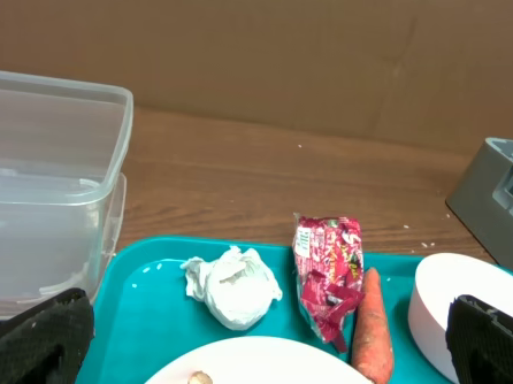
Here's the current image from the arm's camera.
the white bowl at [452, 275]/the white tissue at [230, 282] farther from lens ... The white bowl
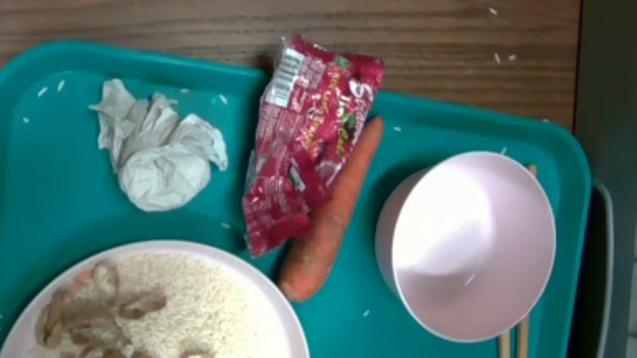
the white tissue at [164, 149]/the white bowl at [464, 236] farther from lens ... The white bowl
